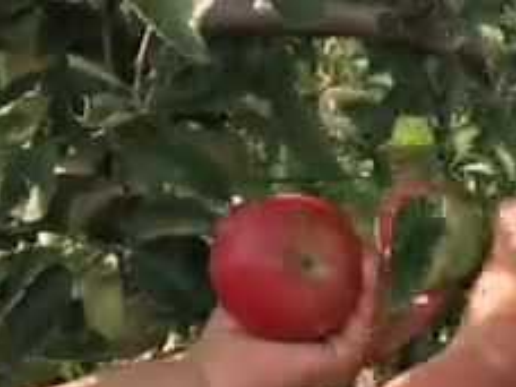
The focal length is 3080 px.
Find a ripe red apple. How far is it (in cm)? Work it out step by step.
Position in the image: (288, 265)
Endpoints: (216, 227), (356, 304)
Apparent span = √((356 − 216)² + (304 − 227)²) = 160 px
Actual span ≈ 8.6 cm
Depth = focal length × actual span / apparent span = 3080 × 8.6 / 160 = 165.6 cm
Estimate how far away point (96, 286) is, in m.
1.733
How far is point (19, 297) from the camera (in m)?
1.684
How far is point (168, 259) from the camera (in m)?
1.723
